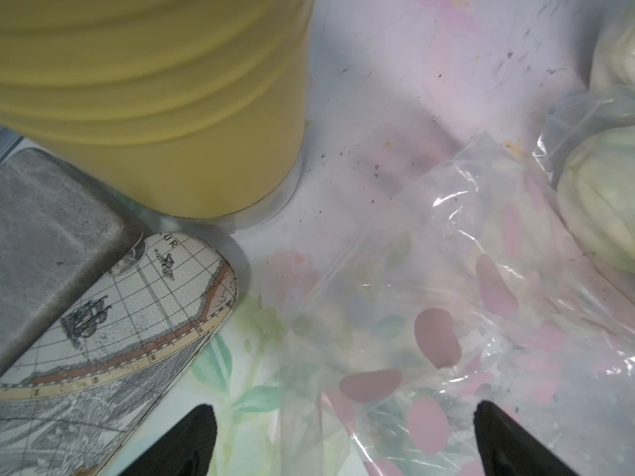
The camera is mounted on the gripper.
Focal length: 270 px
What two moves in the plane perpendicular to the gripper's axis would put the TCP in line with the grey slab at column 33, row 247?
Left 6.0 inches; up 1.3 inches
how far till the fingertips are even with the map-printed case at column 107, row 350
Roughly 1.4 inches
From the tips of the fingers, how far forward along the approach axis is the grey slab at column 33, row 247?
Roughly 2.2 inches
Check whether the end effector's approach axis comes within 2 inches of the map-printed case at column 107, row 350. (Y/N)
N
